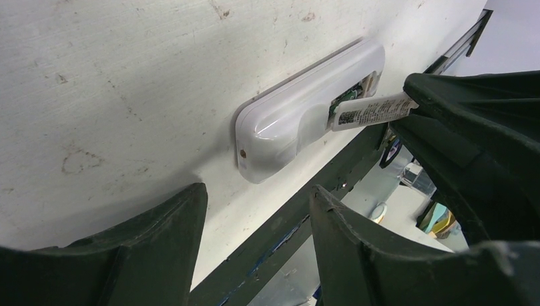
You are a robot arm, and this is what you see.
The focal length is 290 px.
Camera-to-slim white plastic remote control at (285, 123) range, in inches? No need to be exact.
6 inches
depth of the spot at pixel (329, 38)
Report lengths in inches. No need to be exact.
7 inches
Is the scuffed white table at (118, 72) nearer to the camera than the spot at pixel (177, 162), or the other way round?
The scuffed white table at (118, 72)
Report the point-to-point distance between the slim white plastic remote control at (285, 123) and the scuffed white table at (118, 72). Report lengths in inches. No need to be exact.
3 inches
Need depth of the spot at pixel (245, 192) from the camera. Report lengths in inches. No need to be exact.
8 inches
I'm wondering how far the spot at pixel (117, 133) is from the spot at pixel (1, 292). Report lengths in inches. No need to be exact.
3 inches
